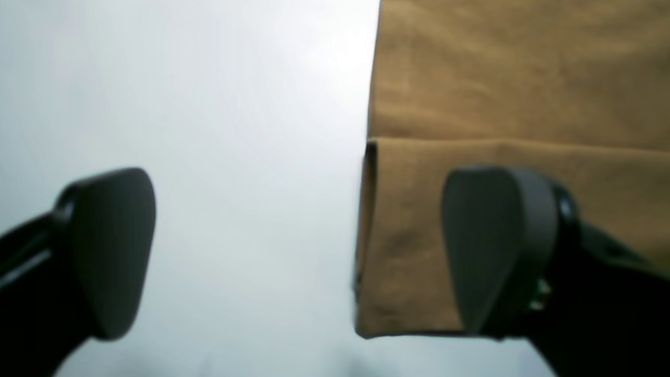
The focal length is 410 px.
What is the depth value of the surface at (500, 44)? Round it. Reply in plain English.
From the lens, the surface at (500, 44) is about 24 cm away.
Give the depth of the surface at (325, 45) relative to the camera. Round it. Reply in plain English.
Measured from the camera, the surface at (325, 45) is 24 cm away.
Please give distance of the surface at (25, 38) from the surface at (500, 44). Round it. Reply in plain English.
The distance of the surface at (25, 38) from the surface at (500, 44) is about 29 cm.
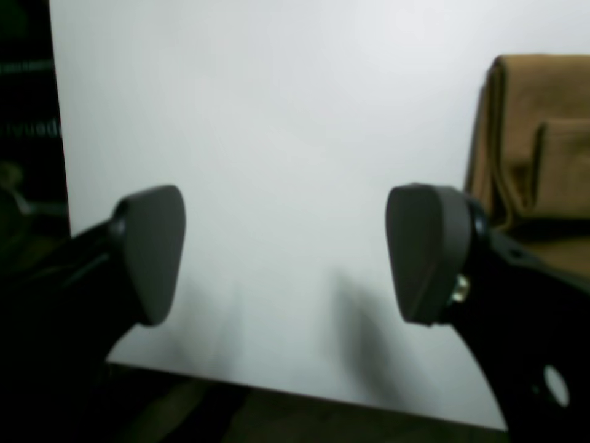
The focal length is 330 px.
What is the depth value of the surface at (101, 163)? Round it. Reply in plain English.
From the lens, the surface at (101, 163) is about 24 cm away.
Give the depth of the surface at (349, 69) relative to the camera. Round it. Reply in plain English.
Measured from the camera, the surface at (349, 69) is 19 cm away.
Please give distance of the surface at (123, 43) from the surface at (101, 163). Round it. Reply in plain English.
The distance of the surface at (123, 43) from the surface at (101, 163) is about 8 cm.
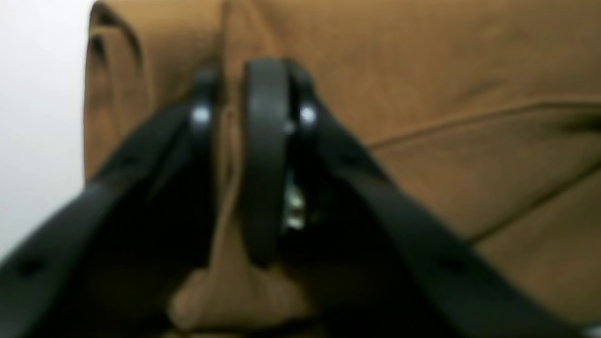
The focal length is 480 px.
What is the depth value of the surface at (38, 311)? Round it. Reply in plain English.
From the lens, the surface at (38, 311) is about 5 cm away.
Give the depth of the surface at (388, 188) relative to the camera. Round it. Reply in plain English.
Measured from the camera, the surface at (388, 188) is 8 cm away.
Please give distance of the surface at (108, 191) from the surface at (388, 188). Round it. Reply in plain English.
The distance of the surface at (108, 191) from the surface at (388, 188) is about 5 cm.
